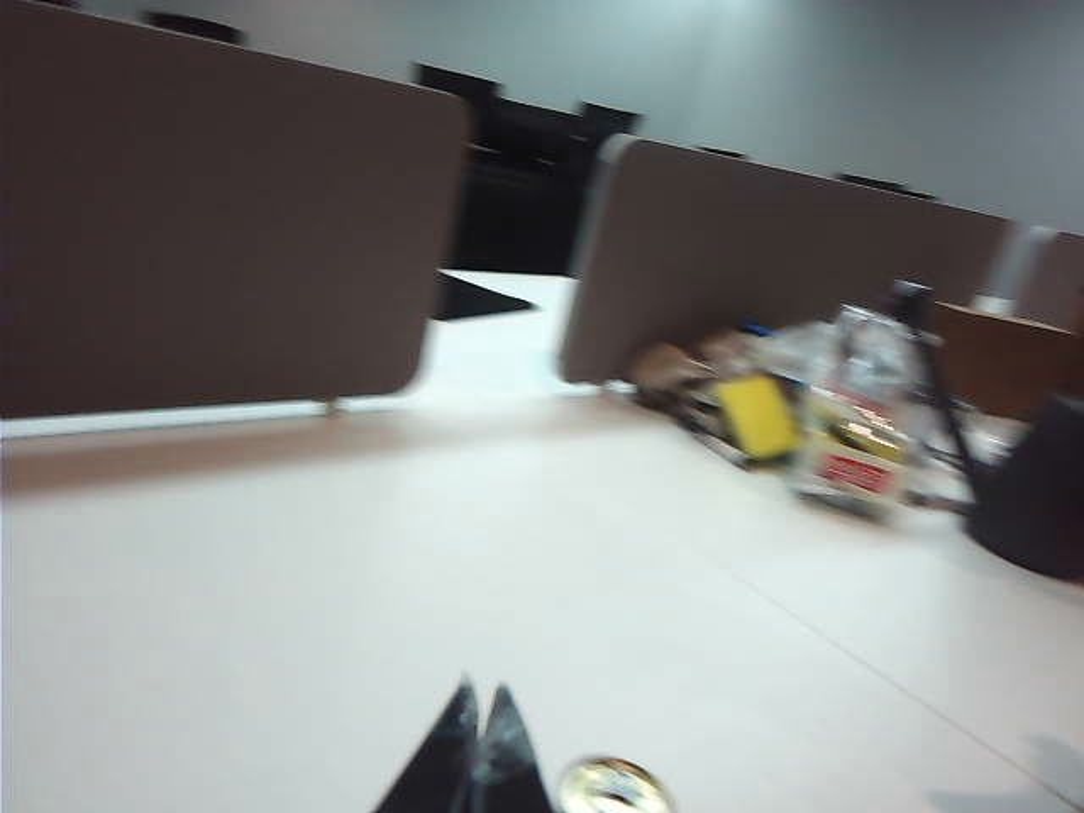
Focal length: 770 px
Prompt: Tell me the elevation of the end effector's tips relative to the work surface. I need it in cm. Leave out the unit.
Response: 26.0

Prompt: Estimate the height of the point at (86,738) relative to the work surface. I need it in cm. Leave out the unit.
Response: 0.0

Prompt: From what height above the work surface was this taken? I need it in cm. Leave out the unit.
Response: 32.8

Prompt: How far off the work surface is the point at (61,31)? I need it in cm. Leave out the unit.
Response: 32.4

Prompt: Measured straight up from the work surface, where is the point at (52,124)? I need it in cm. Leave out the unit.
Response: 26.0

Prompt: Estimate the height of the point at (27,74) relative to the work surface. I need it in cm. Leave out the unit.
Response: 29.3

